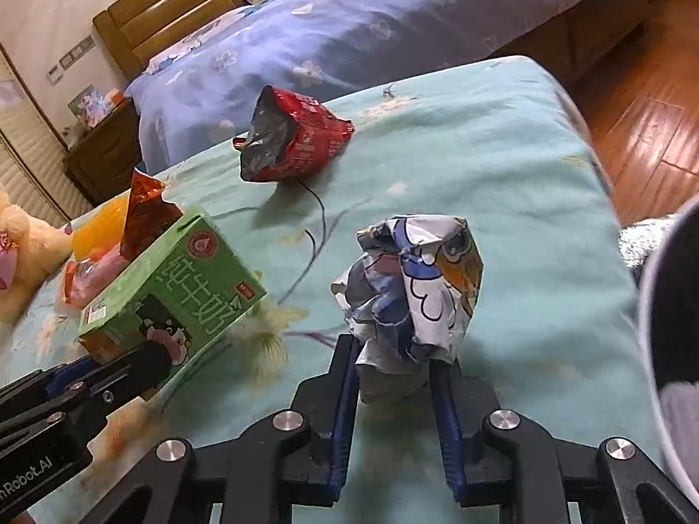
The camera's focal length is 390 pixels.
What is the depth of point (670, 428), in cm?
13.0
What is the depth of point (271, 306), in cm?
18.2
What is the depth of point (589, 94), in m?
0.956
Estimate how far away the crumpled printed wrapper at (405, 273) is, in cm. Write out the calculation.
Real size ~ 3.9 cm
Edges: (390, 217), (430, 360)
Size in the image = sqrt((430 - 390)**2 + (360 - 217)**2) = 148 px
Depth = focal length * real size / size in the image = 390 * 3.9 / 148 = 10.3 cm
